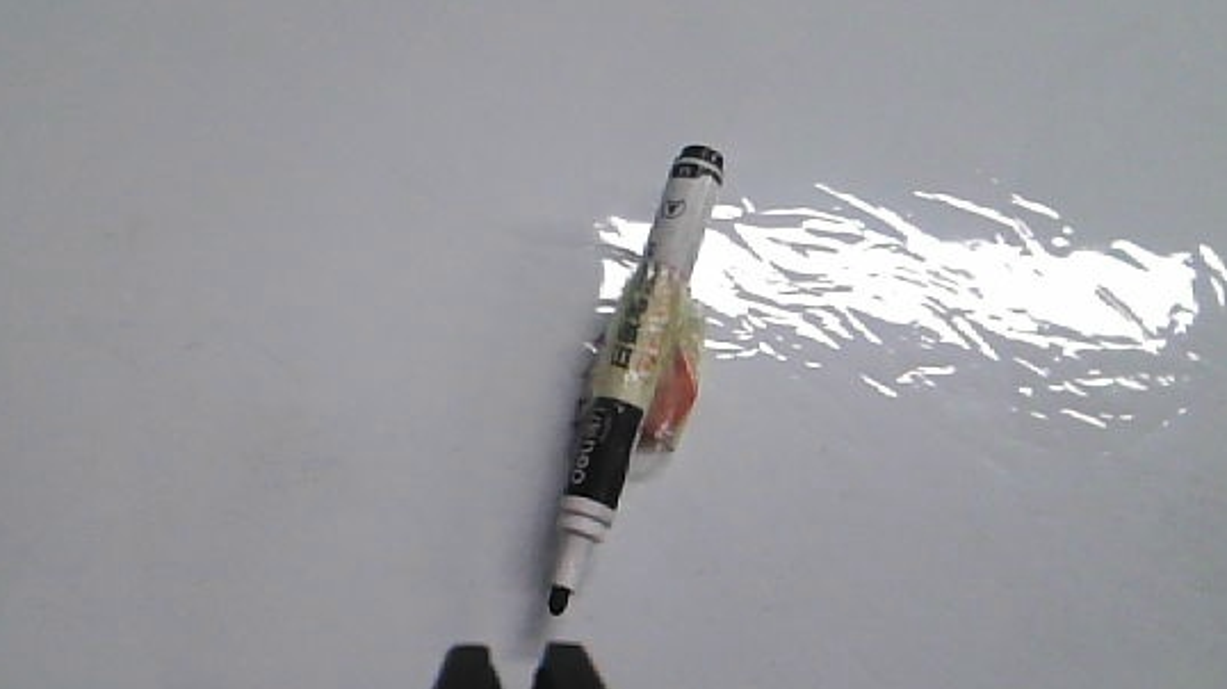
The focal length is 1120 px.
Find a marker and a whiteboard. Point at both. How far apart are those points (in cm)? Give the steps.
Marker: pixel (639, 343), depth ≈ 29.8 cm
Whiteboard: pixel (217, 224), depth ≈ 33.0 cm
Difference in the image plane ≈ 12.6 cm
Depth difference = 33.0 − 29.8 = 3.2 cm
Total distance = √(difference in the image plane² + depth difference²) = √(12.6² + 3.2²) = 13.0 cm
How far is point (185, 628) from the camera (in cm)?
28.9
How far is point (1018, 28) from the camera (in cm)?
37.2
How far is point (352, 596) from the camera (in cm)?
29.5
